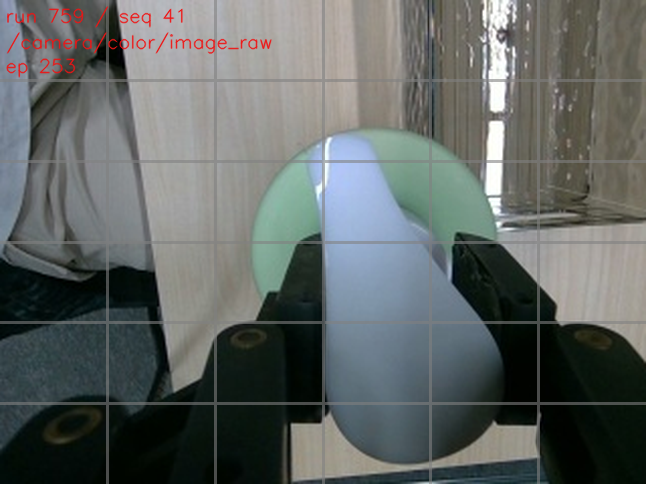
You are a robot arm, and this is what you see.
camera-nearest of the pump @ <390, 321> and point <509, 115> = the pump @ <390, 321>
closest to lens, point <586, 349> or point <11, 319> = point <586, 349>
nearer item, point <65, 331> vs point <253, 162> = point <253, 162>
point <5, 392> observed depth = 100 cm
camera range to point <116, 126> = 38 cm
